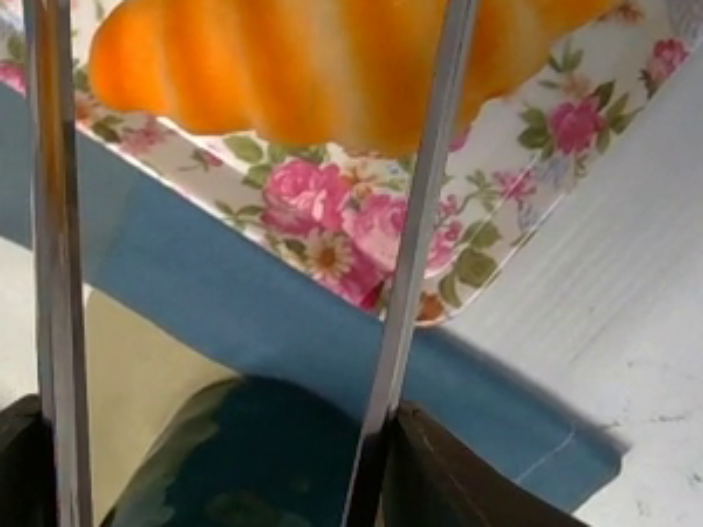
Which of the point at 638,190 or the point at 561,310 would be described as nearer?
the point at 638,190

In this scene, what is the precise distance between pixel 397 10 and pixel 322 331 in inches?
4.94

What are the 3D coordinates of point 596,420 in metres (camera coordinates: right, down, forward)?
(0.079, 0.052, 0.307)

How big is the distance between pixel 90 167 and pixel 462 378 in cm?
13.9

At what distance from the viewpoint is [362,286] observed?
0.947ft

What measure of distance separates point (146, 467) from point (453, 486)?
210mm

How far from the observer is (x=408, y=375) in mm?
306

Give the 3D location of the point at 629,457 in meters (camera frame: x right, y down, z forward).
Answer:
(0.092, 0.065, 0.312)

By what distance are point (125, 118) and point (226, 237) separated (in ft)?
0.160

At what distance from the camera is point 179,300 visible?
310mm

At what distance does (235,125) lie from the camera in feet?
0.804

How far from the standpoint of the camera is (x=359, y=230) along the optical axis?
0.290 m

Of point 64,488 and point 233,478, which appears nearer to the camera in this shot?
point 64,488

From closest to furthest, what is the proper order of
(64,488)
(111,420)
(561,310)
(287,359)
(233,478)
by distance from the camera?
1. (64,488)
2. (233,478)
3. (561,310)
4. (287,359)
5. (111,420)

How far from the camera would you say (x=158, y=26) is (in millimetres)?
238

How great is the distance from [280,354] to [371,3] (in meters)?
0.140

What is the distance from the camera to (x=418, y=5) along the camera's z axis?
0.210m

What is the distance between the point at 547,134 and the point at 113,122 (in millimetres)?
129

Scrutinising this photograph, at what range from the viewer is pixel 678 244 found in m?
0.276

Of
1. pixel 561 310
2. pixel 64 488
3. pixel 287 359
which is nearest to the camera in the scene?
pixel 64 488

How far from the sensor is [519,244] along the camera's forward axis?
0.918 feet

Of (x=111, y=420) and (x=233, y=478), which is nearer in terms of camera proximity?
(x=233, y=478)

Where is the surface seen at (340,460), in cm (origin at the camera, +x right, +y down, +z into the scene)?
(-0.4, 6.6, 30.5)
